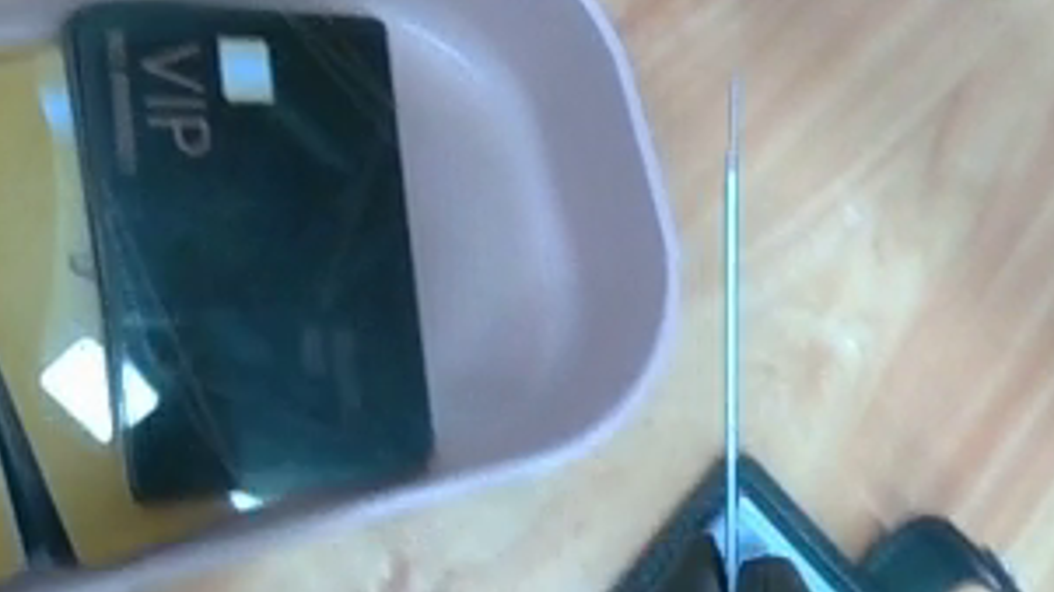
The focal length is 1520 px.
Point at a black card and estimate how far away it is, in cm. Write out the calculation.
Position in the image: (236, 103)
Edge pixels: (221, 11), (281, 494)
Apparent span = √((281 - 221)² + (494 - 11)²) = 487 px
Physical span ≈ 8.7 cm
Depth = focal length × physical span / apparent span = 1520 × 8.7 / 487 = 27.2 cm
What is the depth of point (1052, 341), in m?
0.380
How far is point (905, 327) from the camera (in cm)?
35.8
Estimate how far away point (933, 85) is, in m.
0.371
